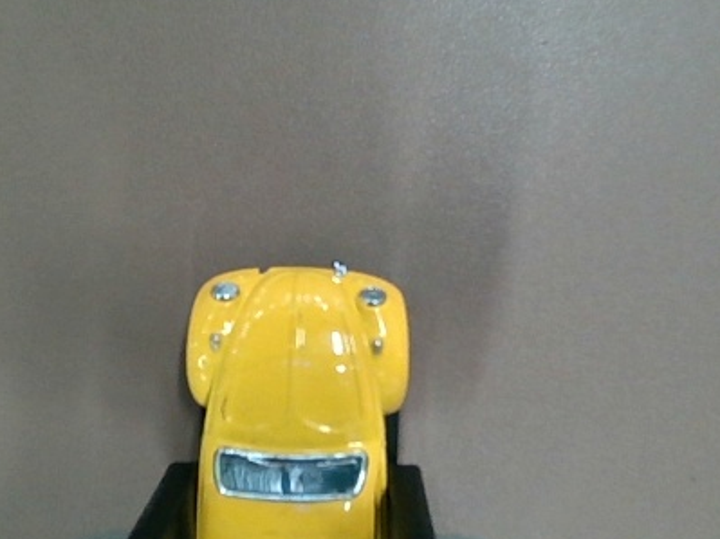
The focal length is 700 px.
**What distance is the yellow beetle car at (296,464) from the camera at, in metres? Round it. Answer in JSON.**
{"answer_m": 0.13}

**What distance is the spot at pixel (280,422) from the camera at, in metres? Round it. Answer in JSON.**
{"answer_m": 0.13}

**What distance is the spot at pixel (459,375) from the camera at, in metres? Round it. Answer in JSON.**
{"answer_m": 0.17}

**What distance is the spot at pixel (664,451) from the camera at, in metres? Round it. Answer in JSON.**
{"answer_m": 0.17}

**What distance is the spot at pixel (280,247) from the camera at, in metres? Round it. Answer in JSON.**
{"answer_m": 0.16}

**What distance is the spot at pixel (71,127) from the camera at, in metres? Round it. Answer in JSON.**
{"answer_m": 0.16}

